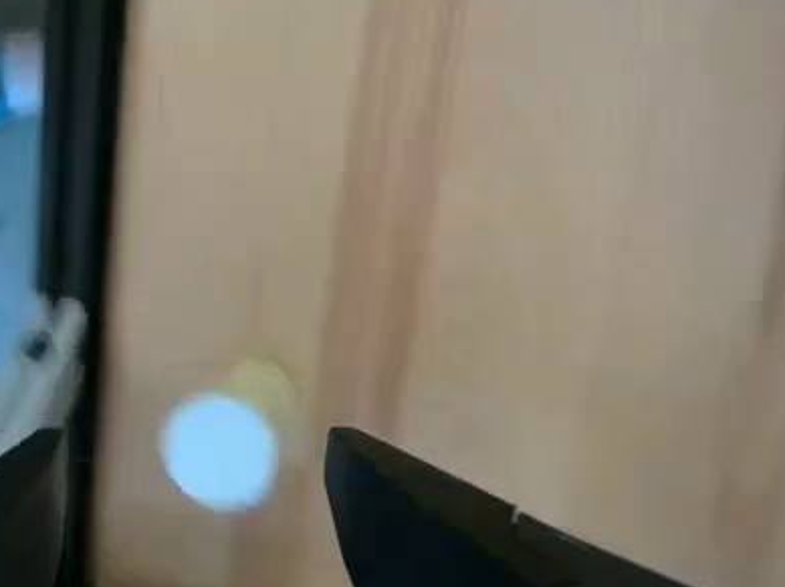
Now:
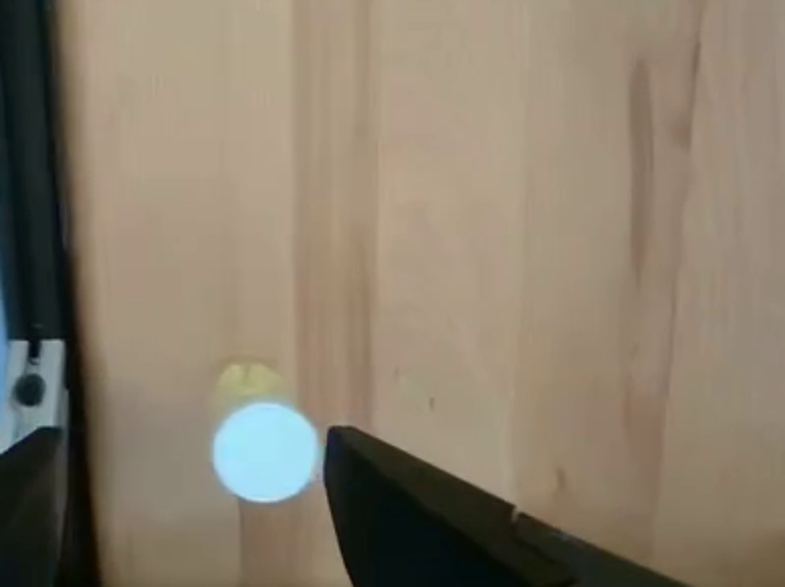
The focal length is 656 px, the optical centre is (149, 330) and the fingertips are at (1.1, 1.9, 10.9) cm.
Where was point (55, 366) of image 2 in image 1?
[68, 325]
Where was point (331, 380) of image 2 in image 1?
[354, 385]
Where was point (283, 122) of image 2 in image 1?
[341, 108]
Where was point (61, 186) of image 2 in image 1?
[111, 141]
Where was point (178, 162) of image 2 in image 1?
[224, 139]
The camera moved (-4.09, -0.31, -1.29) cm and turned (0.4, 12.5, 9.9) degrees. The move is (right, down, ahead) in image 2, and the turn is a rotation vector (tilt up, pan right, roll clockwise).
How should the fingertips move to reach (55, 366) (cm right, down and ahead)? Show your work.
Same point in image 1: (68, 325)
Lens distortion: small
Corrected for the turn = (68, 325) rotated by (-0.4, -12.5, -9.9) degrees = (-82, 357)
Disparity in x = -82 − 55 = -137 px
Pixels from centre = -82 − 149 = -231 px
Depth = (focal length × move right − pixels from centre × move ahead) / disparity = (656 × (-4.09) − (-231) × (-1.29)) / (-137) = (-2683.04 − 297.99) / (-137) = -2981.03 / (-137) = 21.8 cm
Right of the camera = (x − centre x) × depth / focal length = (55 − 149) × 21.8 / 656 = -3.1 cm
Down from the camera = (y − centre y) × depth / focal length = (366 − 330) × 21.8 / 656 = 1.2 cm
Offset = (right, down, depth) − fingertips = (-3.1, 1.2, 21.8) − (1.1, 1.9, 10.9) = (-4.2, -0.7, 10.9) cm
Between the fingers? no
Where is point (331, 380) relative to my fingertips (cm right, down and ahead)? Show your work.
Same point in image 1: (354, 385)
Lens distortion: small
Corrected for the turn = (354, 385) rotated by (-0.4, -12.5, -9.9) degrees = (212, 365)
Disparity in x = 212 − 331 = -119 px
Pixels from centre = 212 − 149 = 63 px
Depth = (focal length × move right − pixels from centre × move ahead) / disparity = (656 × (-4.09) − 63 × (-1.29)) / (-119) = (-2683.04 − (-81.27)) / (-119) = -2601.77 / (-119) = 21.9 cm
Right of the camera = (x − centre x) × depth / focal length = (331 − 149) × 21.9 / 656 = 6.1 cm
Down from the camera = (y − centre y) × depth / focal length = (380 − 330) × 21.9 / 656 = 1.7 cm
Offset = (right, down, depth) − fingertips = (6.1, 1.7, 21.9) − (1.1, 1.9, 10.9) = (5.0, -0.2, 11.0) cm
Between the fingers? no
